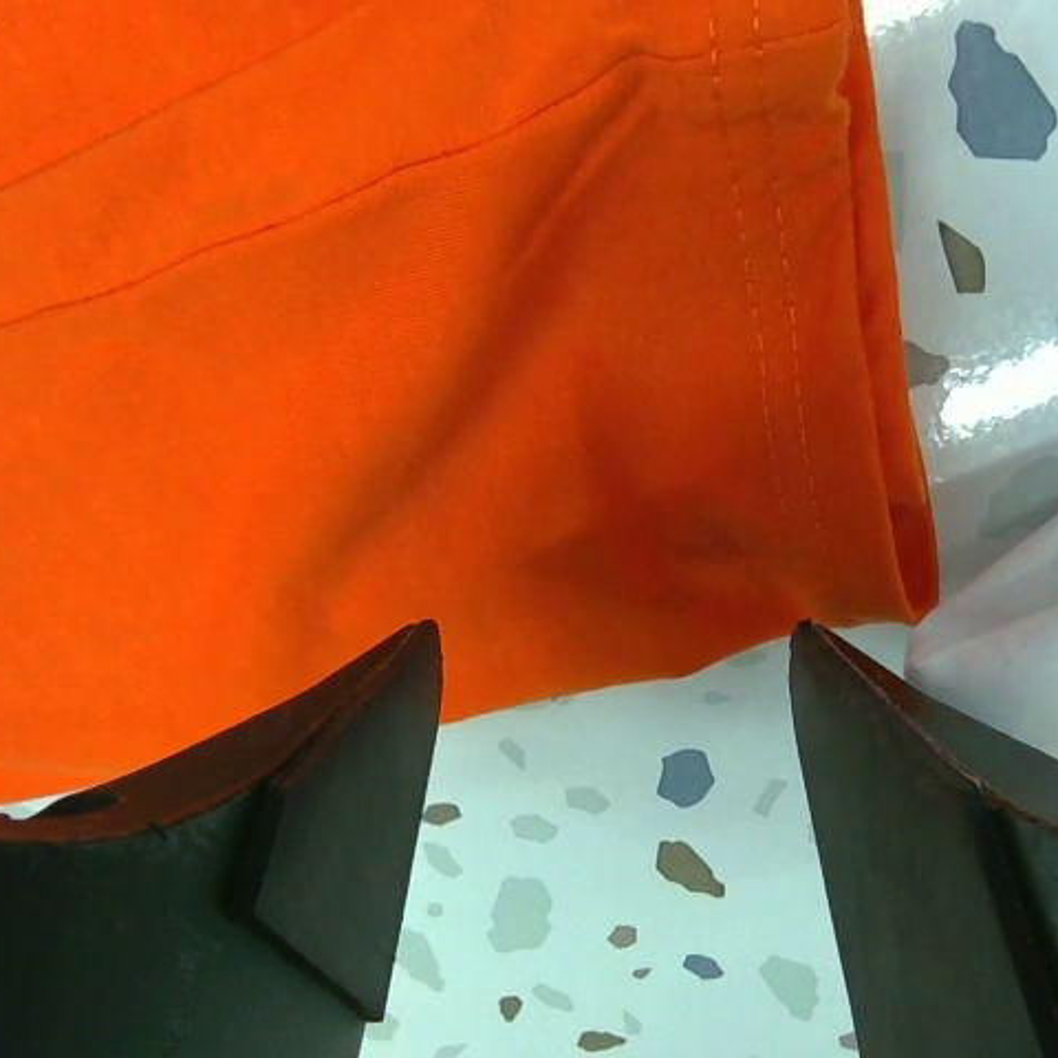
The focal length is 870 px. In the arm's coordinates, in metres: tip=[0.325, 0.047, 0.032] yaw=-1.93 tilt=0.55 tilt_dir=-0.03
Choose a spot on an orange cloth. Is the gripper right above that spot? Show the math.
Orange cloth: pixel (331, 320)
Going straight down, the gripper lands at: (631, 606)
Error right in the picture: about -0.052 m
Error up in the picture: about 0.053 m
Picture right, in the arm's axes = (cos(yaw), sin(yaw)) = (cos(-1.93), sin(-1.93)) = (-0.352, -0.936)
Picture up, in the arm's axes = (-sin(yaw), cos(yaw)) = (0.936, -0.352)
Move = error right * picture right + error up * picture up = -0.052 * (-0.352, -0.936) + 0.053 * (0.936, -0.352) = (0.068, 0.030) m
Goal = tip + move = (0.325, 0.047) + (0.068, 0.030) = (0.393, 0.077) m
Length of the move = sqrt(0.068^2 + 0.030^2) = 0.074 m
Lined up (within 0.02 m)? 0.074 >= 0.02, so no
